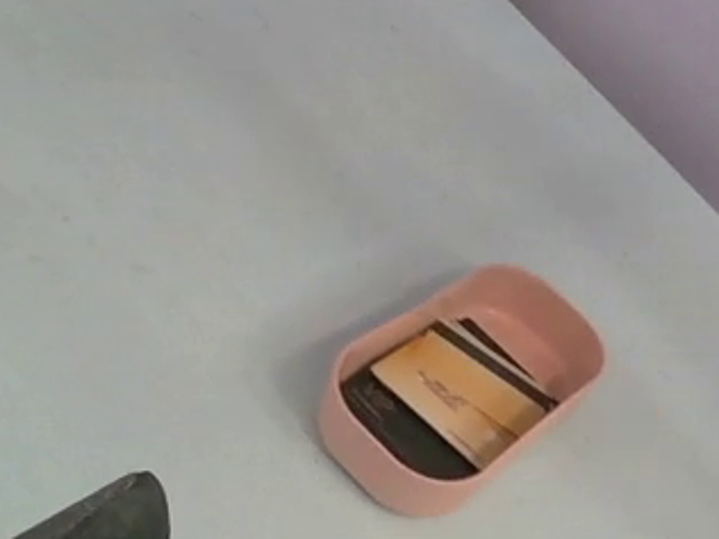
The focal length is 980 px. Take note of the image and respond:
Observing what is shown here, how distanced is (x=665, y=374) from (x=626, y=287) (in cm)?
8.0

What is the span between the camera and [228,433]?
515mm

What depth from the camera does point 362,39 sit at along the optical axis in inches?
32.48

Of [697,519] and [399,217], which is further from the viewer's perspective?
[399,217]

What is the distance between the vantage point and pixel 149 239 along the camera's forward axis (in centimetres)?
59.2

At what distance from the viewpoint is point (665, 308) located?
712 mm

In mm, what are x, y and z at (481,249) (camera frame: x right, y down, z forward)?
(86, -14, 686)

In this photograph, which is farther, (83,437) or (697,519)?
(697,519)

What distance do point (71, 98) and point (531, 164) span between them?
343 millimetres

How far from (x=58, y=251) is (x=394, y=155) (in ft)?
0.86

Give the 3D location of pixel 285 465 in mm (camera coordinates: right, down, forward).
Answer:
(-38, 103, 512)

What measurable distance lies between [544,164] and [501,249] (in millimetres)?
127

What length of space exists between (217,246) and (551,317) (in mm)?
211

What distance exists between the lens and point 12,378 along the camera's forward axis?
1.632ft

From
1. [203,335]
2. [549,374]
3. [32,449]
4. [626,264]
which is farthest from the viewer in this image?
[626,264]

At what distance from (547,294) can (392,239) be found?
11.3 centimetres

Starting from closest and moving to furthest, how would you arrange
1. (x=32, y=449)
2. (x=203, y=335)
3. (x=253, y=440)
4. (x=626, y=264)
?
1. (x=32, y=449)
2. (x=253, y=440)
3. (x=203, y=335)
4. (x=626, y=264)

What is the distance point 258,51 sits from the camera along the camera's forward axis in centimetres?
76.4

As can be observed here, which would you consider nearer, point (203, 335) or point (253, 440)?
point (253, 440)

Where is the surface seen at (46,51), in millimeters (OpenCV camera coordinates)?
(-202, -141, 681)

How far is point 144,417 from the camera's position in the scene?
0.51 metres

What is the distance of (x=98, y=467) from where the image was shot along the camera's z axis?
0.48m

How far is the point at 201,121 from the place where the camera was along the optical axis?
0.68 m
